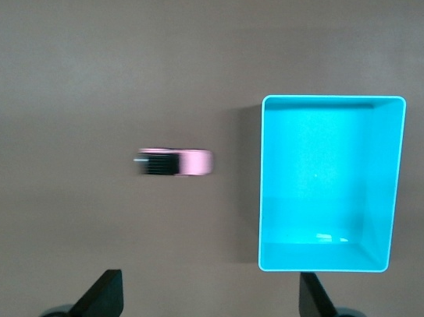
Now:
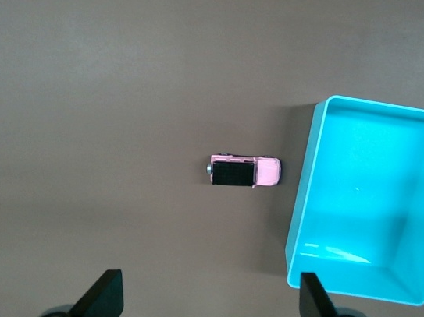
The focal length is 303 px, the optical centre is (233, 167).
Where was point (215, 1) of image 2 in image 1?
[187, 15]
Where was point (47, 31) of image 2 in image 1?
[42, 51]
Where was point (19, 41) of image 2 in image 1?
[19, 61]
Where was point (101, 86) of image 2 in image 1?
[92, 96]
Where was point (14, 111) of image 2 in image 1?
[17, 123]
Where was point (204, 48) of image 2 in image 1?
[179, 56]
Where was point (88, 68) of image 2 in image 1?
[80, 81]
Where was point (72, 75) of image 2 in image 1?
[66, 87]
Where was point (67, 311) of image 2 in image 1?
on the gripper
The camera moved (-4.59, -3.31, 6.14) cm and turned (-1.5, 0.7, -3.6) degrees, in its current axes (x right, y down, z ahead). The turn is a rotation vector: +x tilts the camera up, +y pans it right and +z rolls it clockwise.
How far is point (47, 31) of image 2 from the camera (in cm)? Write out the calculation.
Match in image 1: (42, 51)
Lens distortion: small
With the camera's turn undone = (42, 51) rotated by (1.5, -0.7, 3.6) degrees = (43, 29)
Shift in x = 43 − 47 = -4 px, too small to triangulate
Depth by eye ≈ 50.0 cm
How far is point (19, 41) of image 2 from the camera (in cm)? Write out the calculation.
Match in image 1: (19, 61)
Lens distortion: small
With the camera's turn undone = (19, 61) rotated by (1.5, -0.7, 3.6) degrees = (19, 37)
Shift in y = 37 − 41 = -4 px, too small to triangulate
Depth by eye ≈ 50.4 cm
